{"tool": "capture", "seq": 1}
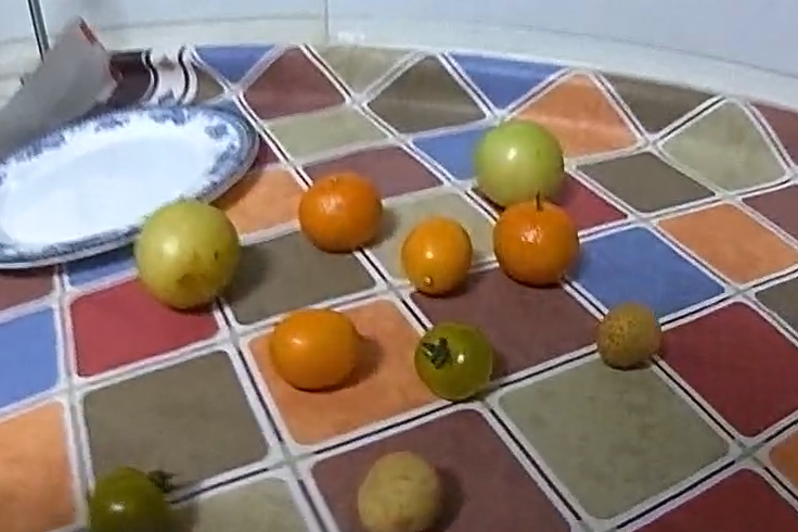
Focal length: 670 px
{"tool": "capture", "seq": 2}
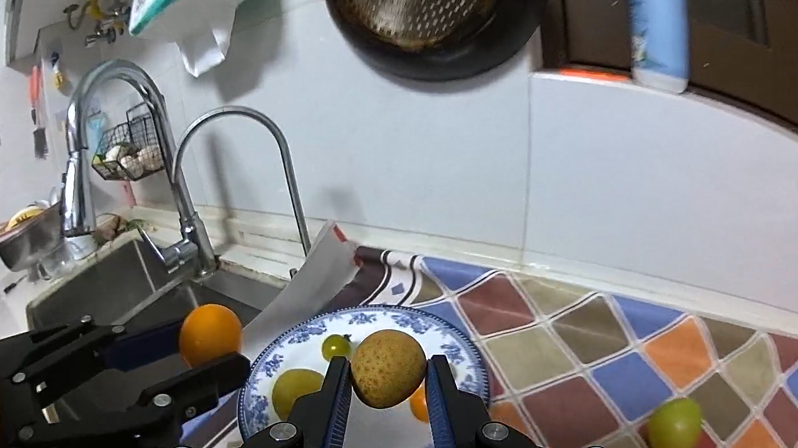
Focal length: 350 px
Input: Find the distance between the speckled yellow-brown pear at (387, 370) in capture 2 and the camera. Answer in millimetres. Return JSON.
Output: {"value_mm": 111}
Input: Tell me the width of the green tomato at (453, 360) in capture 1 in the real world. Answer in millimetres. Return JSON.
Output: {"value_mm": 30}
